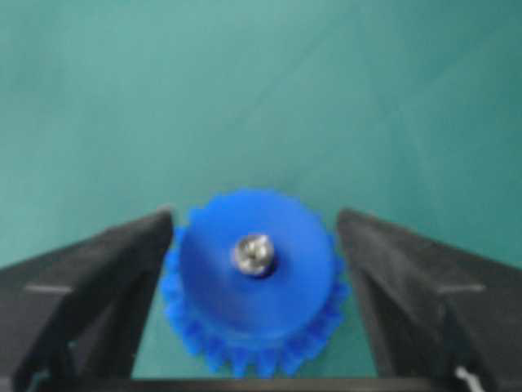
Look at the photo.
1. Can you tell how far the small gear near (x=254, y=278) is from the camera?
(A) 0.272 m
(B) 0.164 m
B
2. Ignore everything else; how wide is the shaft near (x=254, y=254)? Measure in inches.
0.5 in
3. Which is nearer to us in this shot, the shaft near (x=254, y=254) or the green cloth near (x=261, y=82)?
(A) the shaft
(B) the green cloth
A
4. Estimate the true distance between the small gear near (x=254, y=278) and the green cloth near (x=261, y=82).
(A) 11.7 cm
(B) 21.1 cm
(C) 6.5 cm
A
